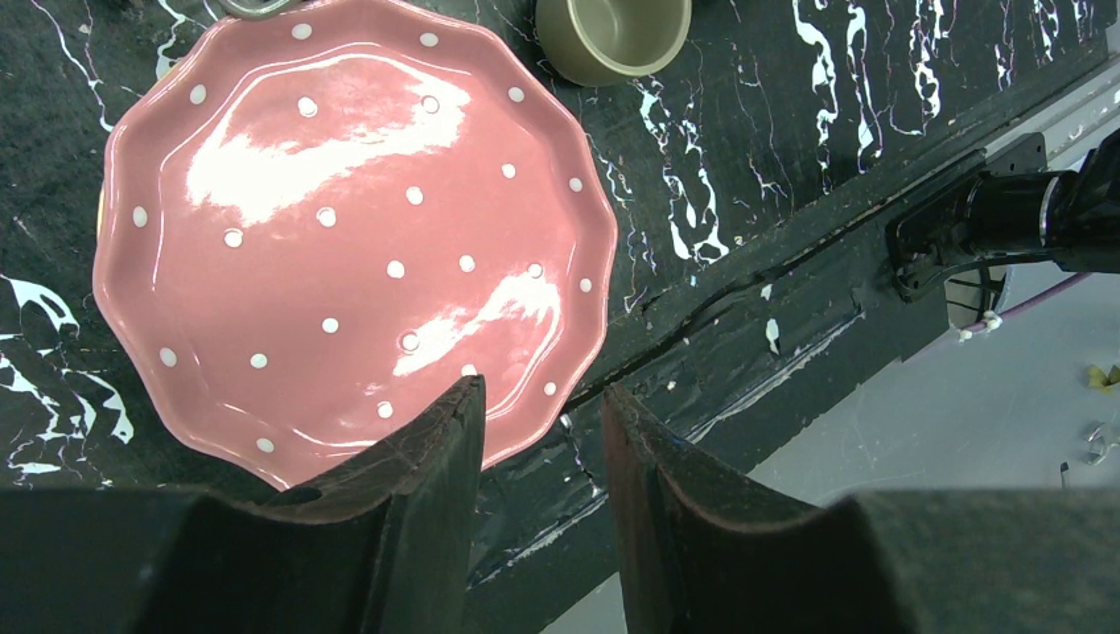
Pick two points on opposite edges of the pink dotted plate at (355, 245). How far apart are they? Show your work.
Actual span ≈ 19.4 cm
Edges: (94, 267), (610, 210)
Span in the image = √((610 − 94)² + (267 − 210)²) = 519 px
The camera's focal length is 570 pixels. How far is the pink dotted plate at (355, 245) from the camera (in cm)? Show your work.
Distance = focal length × actual span ÷ span in the image = 570 × 19.4 ÷ 519 = 21.3 cm
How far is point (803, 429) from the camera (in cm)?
43.0
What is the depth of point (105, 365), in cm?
24.0
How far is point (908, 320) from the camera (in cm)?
46.2
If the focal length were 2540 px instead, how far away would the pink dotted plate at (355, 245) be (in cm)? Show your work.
Distance = focal length × actual span ÷ span in the image = 2540 × 19.4 ÷ 519 = 94.9 cm
